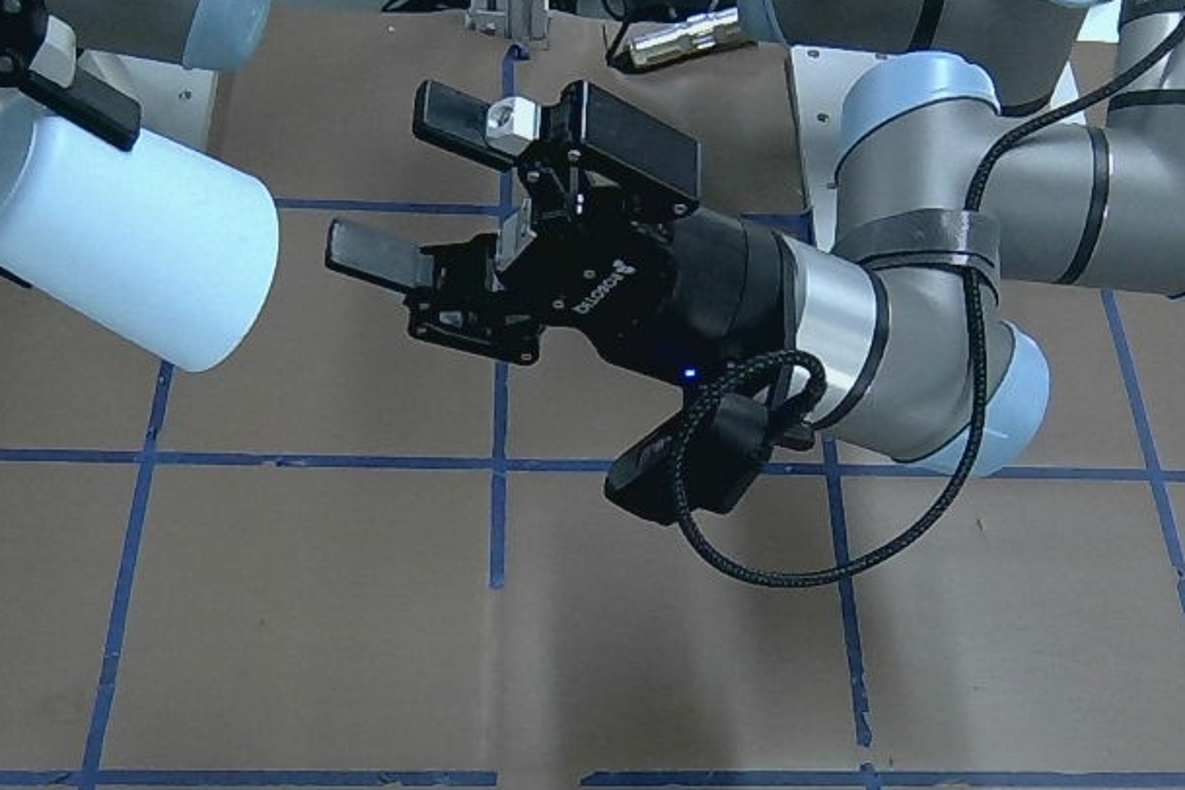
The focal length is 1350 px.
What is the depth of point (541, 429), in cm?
98.8
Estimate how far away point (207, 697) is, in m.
0.869
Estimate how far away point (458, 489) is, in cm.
95.4
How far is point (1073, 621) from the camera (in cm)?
92.9
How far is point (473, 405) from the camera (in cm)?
99.4
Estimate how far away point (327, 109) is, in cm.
114.0
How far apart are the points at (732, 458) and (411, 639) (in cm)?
42.9
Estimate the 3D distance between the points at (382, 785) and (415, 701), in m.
0.058
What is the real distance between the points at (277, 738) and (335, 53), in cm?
63.3
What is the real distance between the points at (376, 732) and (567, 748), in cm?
12.2
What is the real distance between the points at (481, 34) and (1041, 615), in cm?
69.0
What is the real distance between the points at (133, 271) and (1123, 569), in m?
0.725
